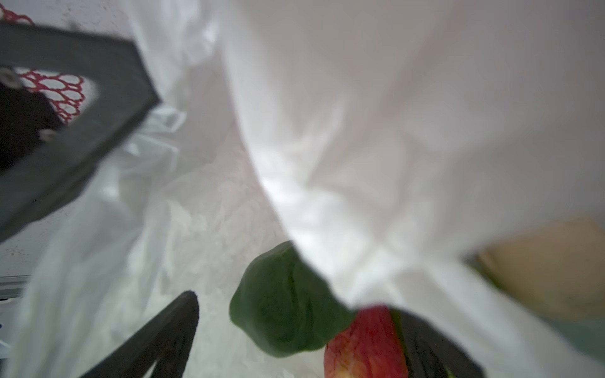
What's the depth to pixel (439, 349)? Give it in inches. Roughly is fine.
3 in

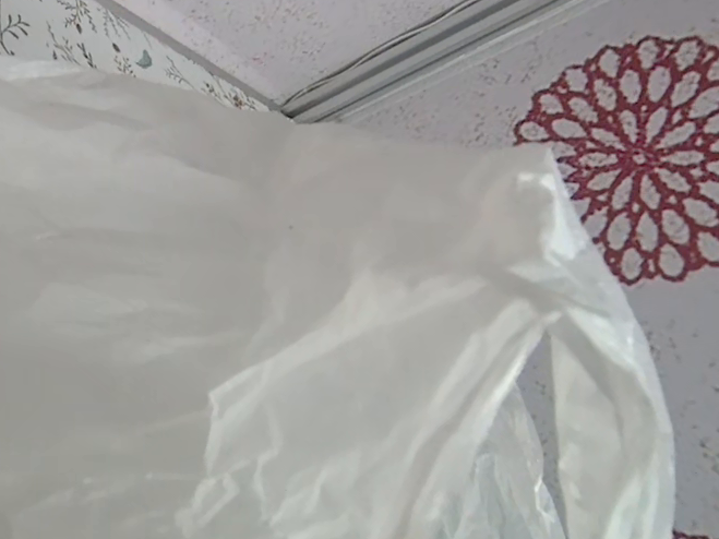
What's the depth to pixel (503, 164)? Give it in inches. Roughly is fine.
6 in

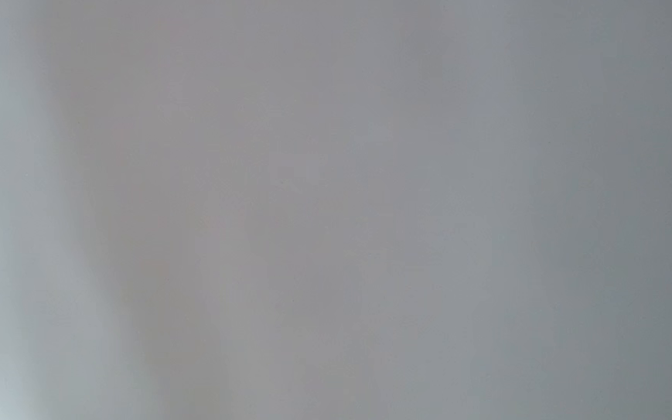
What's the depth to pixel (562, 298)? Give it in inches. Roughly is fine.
10 in

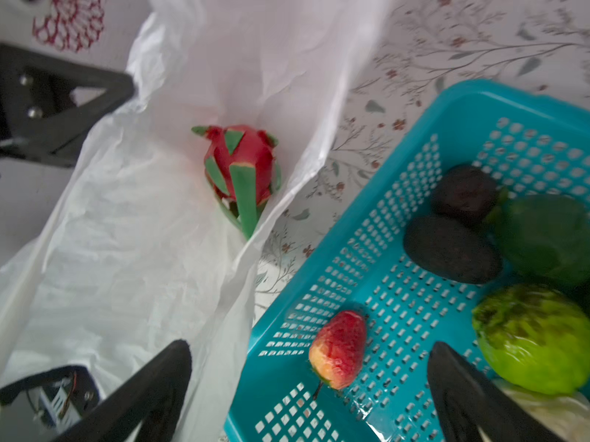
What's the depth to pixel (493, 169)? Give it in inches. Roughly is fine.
9 in

